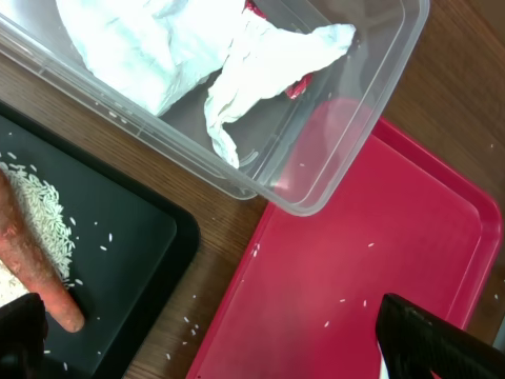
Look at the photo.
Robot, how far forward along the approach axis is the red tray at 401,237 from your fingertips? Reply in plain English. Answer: For the fingertips to be even with the red tray at 401,237, the arm must advance 24.1cm.
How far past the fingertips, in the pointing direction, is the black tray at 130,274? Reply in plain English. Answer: Counting only the direction the gripper points, the black tray at 130,274 is ahead of the jaw tips by 15.7cm.
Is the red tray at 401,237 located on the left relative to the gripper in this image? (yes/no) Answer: No
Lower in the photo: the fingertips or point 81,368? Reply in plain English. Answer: In the photo, point 81,368 appears lower than the fingertips.
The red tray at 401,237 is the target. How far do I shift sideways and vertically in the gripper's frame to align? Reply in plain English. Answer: To line the gripper up with the red tray at 401,237 in its own frame, it should move 20.5cm right and 13.8cm down.
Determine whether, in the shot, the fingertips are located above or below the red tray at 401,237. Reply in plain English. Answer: In the shot, the fingertips are below the red tray at 401,237.
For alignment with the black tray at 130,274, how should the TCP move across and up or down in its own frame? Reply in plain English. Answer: To center the black tray at 130,274 on the tool axis, the gripper moves 7.0cm left and 11.8cm down.
